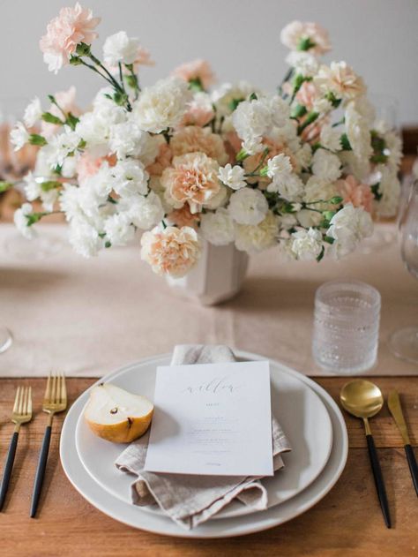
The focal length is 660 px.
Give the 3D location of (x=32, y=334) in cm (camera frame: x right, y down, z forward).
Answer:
(-31, 10, 114)

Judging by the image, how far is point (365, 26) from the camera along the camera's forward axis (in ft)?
7.29

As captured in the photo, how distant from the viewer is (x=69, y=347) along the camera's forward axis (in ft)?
3.62

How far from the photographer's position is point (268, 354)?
3.57 ft

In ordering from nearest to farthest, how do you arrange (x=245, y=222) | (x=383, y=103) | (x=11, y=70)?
(x=245, y=222) < (x=383, y=103) < (x=11, y=70)

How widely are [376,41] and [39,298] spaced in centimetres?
160

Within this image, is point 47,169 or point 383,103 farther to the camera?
point 383,103

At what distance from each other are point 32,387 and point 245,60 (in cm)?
163

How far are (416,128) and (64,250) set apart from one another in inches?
53.6

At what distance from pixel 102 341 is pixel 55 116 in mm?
376

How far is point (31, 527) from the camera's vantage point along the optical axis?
2.48 feet

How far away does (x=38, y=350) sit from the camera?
109 centimetres

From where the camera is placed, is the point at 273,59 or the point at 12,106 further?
the point at 273,59

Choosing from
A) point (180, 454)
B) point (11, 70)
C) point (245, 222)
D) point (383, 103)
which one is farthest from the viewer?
point (11, 70)

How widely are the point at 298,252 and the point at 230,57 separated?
4.94 ft

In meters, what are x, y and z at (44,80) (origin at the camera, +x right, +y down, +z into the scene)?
(-0.54, -0.65, 2.17)

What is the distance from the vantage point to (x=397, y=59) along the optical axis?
7.56 ft

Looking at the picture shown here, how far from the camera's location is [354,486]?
32.0 inches

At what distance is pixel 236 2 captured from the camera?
7.10 ft

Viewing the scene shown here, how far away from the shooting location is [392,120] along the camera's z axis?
1.39m

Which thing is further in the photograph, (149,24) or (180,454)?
(149,24)

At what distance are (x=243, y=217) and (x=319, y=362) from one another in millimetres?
271

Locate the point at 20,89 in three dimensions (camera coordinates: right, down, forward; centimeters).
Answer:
(-63, -63, 220)
